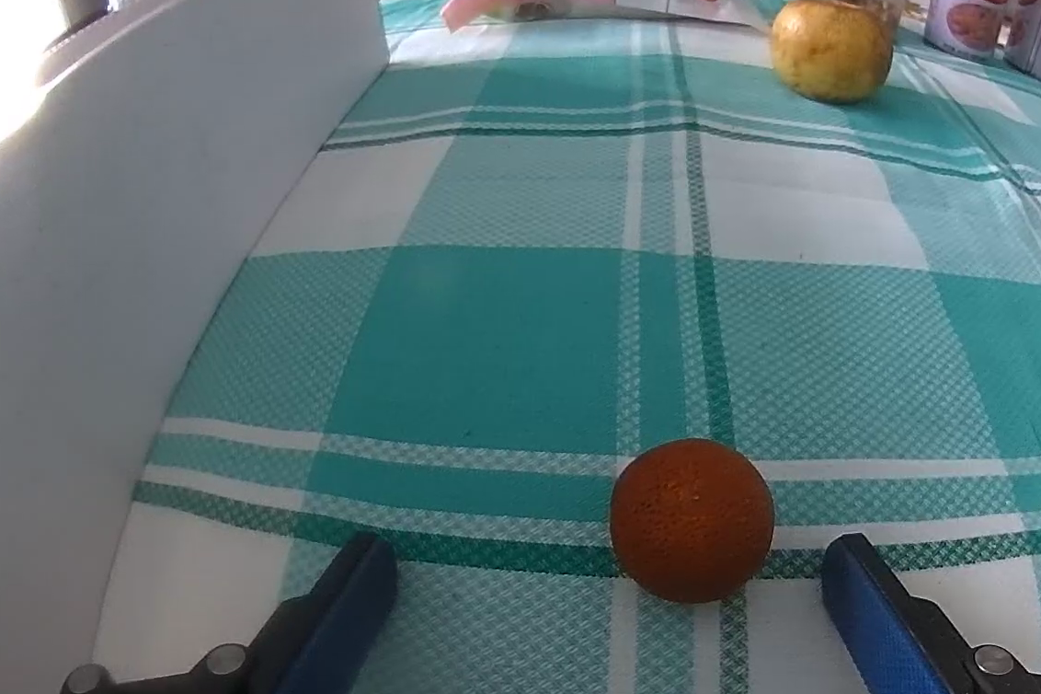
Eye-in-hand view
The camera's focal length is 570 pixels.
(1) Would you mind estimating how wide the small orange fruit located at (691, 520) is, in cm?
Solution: 3.1 centimetres
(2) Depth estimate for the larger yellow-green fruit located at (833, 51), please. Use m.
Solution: 0.221 metres
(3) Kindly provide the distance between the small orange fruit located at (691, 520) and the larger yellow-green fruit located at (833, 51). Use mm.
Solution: 241 millimetres
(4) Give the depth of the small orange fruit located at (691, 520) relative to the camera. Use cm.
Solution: 9.6 centimetres
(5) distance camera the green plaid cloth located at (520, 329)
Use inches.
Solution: 6.0 inches
